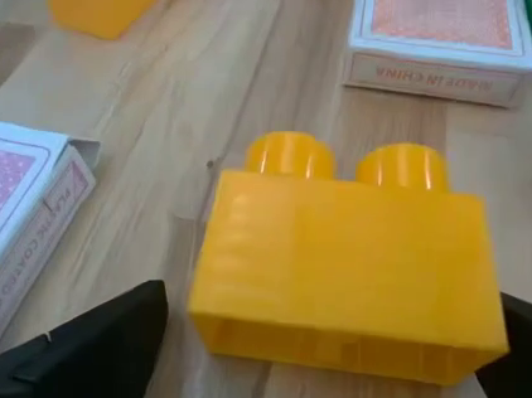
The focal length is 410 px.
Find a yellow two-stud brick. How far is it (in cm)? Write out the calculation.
Location: (351, 272)
Edges: (205, 234), (495, 274)
Size in pixels = √((495 − 205)² + (274 − 234)²) = 293 px
Real size ≈ 6.1 cm
Depth = focal length × real size / size in pixels = 410 × 6.1 / 293 = 8.5 cm
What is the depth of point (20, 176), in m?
0.114
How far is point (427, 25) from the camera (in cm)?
15.3
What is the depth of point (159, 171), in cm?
14.0
